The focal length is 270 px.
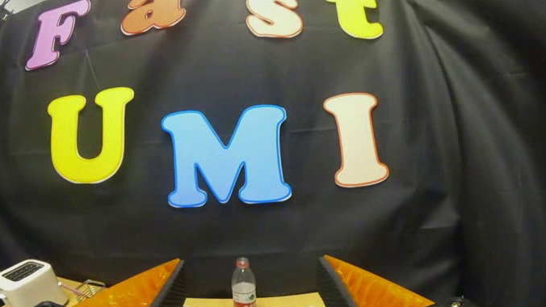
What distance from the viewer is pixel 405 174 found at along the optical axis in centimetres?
72.1

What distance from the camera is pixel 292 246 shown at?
0.703 metres

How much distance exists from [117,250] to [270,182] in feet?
1.752

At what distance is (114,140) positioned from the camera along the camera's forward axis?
648mm

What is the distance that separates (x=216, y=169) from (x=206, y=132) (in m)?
0.122

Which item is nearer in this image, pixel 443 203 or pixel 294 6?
pixel 443 203

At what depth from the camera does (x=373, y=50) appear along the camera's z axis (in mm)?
753

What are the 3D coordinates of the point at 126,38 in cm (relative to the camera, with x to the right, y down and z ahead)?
(-47.0, -43.6, 66.9)

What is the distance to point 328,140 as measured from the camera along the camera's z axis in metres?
0.727

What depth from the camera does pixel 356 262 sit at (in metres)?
0.705

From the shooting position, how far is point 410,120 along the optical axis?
735 mm

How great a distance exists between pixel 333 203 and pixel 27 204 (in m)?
1.018

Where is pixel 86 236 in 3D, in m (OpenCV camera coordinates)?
(-0.584, 0.301, 0.619)

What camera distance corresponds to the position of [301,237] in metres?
0.706

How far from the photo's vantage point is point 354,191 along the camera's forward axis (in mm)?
720

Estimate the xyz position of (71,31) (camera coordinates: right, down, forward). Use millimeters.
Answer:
(-730, -525, 634)

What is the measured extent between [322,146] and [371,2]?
0.678 metres

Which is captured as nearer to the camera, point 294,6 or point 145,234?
point 145,234

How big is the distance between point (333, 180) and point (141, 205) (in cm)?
56.1

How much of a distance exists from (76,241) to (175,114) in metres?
0.580
